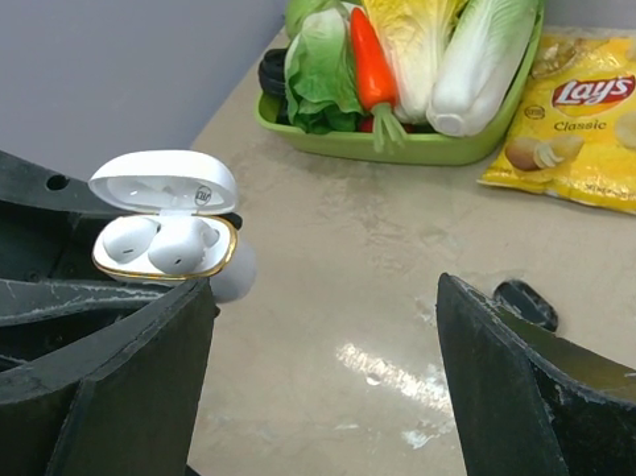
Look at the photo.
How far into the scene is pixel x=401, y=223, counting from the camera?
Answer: around 610 millimeters
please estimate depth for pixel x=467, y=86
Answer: around 492 millimeters
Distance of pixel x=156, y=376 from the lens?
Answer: around 101 millimeters
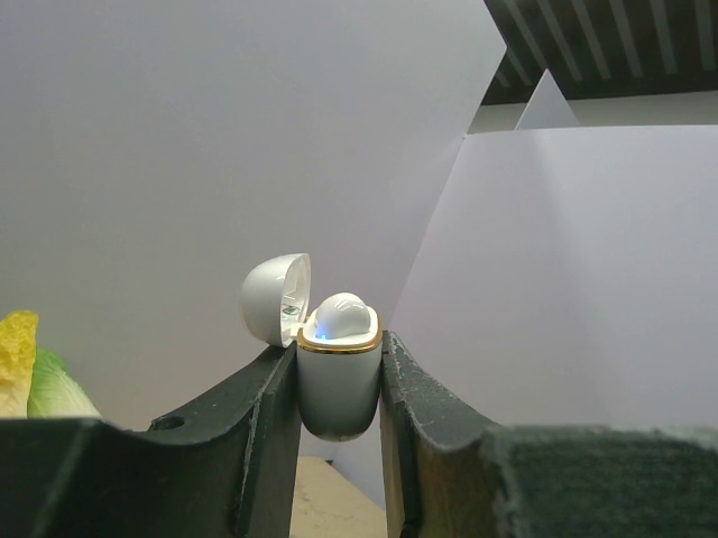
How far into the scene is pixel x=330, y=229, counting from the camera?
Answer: around 908 millimeters
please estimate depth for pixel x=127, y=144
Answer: around 624 millimeters
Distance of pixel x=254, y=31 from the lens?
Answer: around 699 millimeters
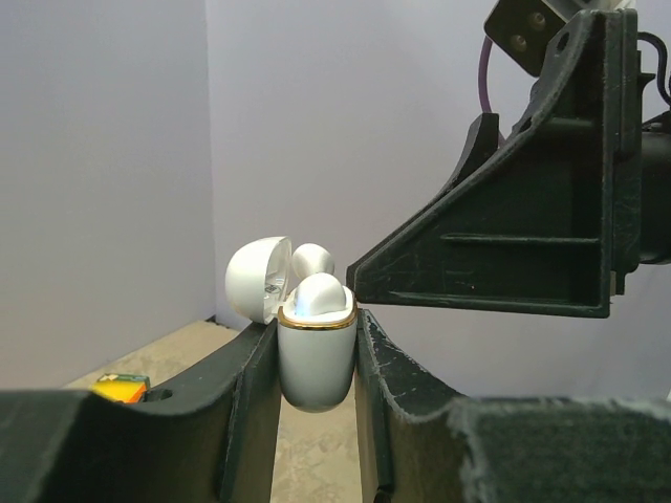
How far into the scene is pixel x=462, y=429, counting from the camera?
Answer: around 33 millimeters
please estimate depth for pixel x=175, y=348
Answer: around 784 millimeters
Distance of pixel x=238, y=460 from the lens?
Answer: around 72 millimeters
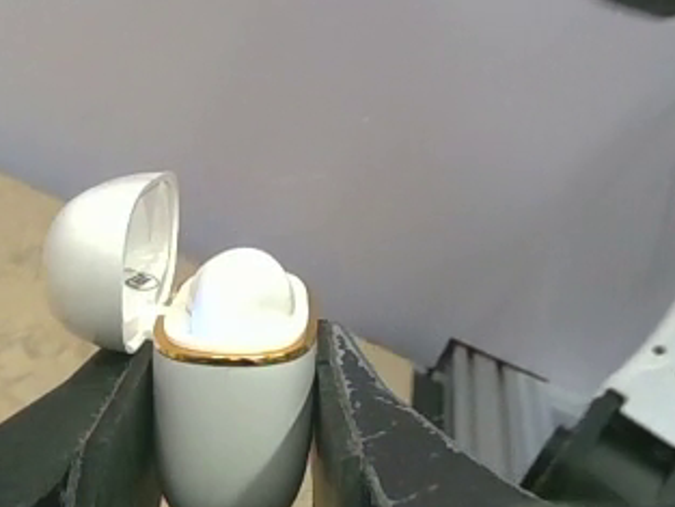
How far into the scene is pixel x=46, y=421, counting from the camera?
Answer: around 94 millimeters
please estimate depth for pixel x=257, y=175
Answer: around 755 millimeters
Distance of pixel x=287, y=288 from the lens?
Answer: around 117 millimeters
